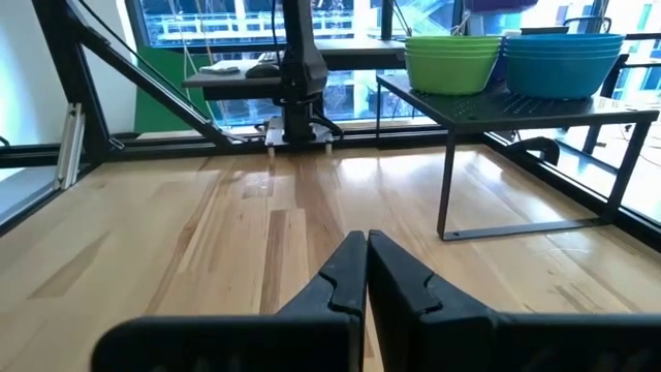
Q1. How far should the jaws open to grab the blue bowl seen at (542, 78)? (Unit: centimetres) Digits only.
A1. 4.4

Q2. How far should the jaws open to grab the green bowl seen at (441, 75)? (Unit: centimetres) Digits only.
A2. 4.5

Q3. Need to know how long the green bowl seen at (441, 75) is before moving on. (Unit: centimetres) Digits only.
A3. 10.1

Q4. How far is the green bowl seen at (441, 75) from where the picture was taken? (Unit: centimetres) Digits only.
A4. 41.8

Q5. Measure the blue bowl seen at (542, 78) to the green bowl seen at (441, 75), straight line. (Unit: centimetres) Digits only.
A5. 11.2

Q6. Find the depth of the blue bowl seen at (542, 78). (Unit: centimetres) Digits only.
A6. 38.1

